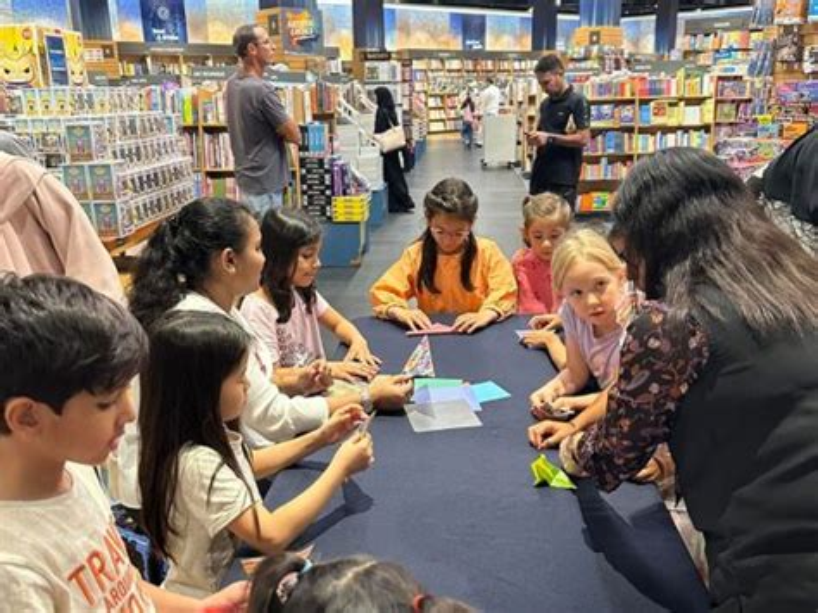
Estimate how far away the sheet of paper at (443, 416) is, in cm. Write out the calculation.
Opposite edges: (407, 419), (476, 414)
True span ≈ 18.9 cm
Span in pixels = sqrt((476 - 407)^2 + (419 - 414)^2) = 69 px
Focal length ≈ 740 px
Distance = focal length * true span / span in pixels = 740 * 18.9 / 69 = 202.7 cm
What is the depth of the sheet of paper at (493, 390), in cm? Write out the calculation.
Opposite edges: (476, 400), (509, 393)
True span ≈ 10.1 cm
Span in pixels = sqrt((509 - 476)^2 + (400 - 393)^2) = 34 px
Distance = focal length * true span / span in pixels = 740 * 10.1 / 34 = 219.8 cm
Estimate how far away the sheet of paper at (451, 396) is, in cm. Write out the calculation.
Opposite edges: (412, 397), (480, 406)
True span ≈ 20.3 cm
Span in pixels = sqrt((480 - 412)^2 + (406 - 397)^2) = 69 px
Distance = focal length * true span / span in pixels = 740 * 20.3 / 69 = 217.7 cm
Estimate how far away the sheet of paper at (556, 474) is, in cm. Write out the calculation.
Opposite edges: (536, 457), (574, 490)
True span ≈ 11.3 cm
Span in pixels = sqrt((574 - 536)^2 + (490 - 457)^2) = 50 px
Distance = focal length * true span / span in pixels = 740 * 11.3 / 50 = 167.2 cm
